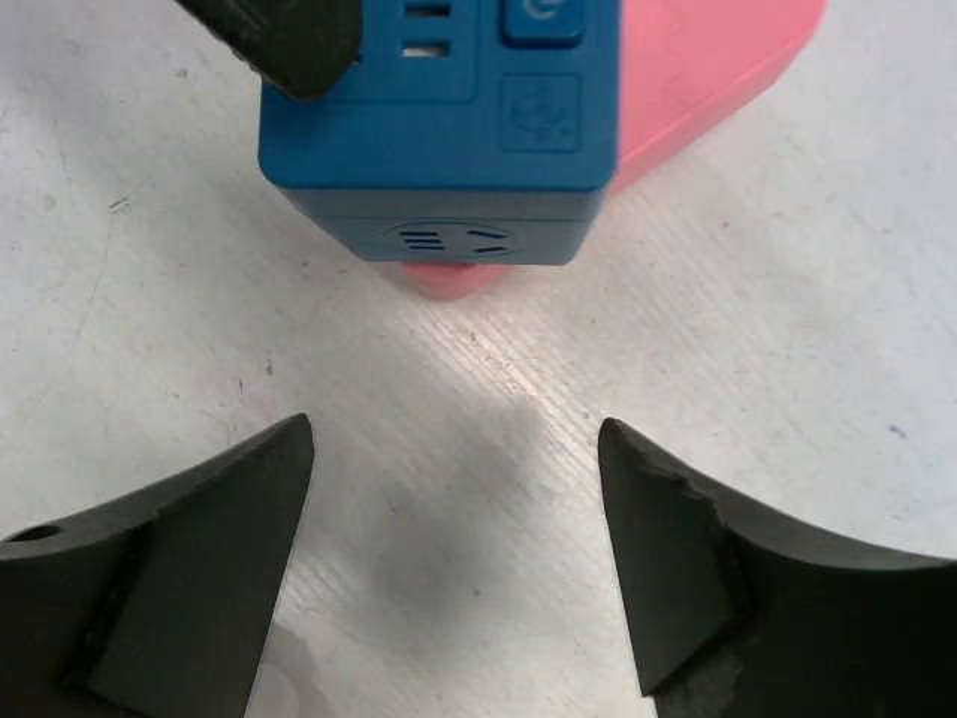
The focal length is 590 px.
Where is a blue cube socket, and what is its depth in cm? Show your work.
Location: (464, 145)
Edge pixels: (260, 132), (616, 132)
Size in pixels = 616 - 260 = 356 px
Real size ≈ 5.6 cm
Distance = focal length · real size / size in pixels = 590 · 5.6 / 356 = 9.3 cm
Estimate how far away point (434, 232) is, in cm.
11.6
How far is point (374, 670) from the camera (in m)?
0.18
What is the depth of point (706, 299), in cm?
19.9
